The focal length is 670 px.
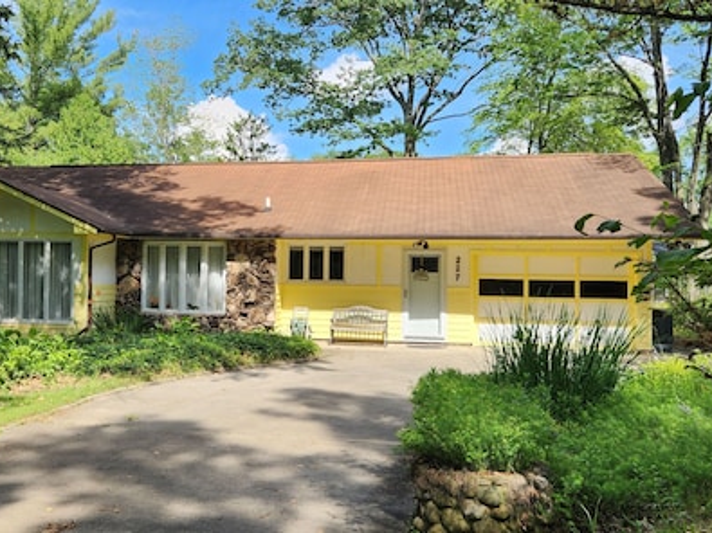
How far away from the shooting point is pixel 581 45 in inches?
793

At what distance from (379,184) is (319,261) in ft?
11.8

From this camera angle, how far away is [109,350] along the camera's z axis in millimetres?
11168

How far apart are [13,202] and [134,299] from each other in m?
3.64

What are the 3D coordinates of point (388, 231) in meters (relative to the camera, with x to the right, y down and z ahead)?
(0.72, -0.82, 15.86)

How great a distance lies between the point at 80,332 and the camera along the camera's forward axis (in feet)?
47.2

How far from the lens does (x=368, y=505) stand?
17.5 feet

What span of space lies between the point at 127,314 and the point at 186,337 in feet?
11.4

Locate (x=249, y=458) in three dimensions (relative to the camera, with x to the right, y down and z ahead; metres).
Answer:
(-1.04, 1.87, 6.45)

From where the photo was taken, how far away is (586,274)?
1650 cm

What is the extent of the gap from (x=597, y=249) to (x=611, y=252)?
1.01 feet

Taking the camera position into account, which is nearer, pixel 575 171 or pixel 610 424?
pixel 610 424

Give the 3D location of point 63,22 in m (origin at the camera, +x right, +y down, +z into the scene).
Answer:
(-16.03, -13.47, 35.07)

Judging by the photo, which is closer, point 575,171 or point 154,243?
point 154,243

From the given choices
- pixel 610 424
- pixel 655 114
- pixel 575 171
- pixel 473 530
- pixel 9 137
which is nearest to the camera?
pixel 473 530

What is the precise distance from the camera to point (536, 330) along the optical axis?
22.6ft

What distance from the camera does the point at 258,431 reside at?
7498 mm

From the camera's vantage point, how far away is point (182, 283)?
16186mm

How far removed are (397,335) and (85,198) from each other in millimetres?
9371

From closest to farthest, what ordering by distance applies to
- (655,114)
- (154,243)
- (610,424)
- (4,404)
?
1. (610,424)
2. (4,404)
3. (154,243)
4. (655,114)

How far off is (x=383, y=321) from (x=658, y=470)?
38.1 feet

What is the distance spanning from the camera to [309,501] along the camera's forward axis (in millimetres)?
5348

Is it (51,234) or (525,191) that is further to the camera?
(525,191)
